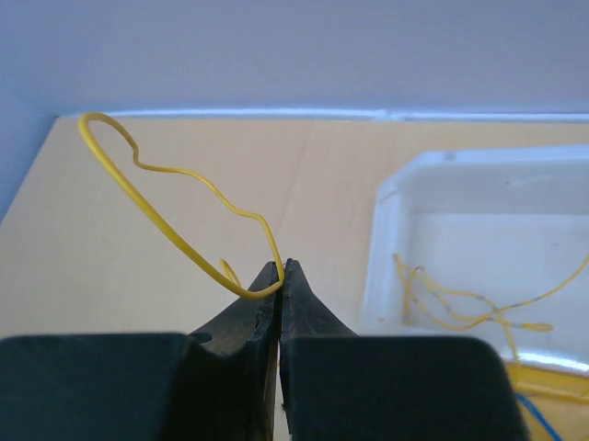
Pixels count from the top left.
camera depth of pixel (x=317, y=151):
36 centimeters
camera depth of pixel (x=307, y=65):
33 centimeters
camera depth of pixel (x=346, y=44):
29 centimeters
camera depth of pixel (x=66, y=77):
50 centimeters
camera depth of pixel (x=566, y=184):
21 centimeters
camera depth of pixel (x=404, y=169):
25 centimeters
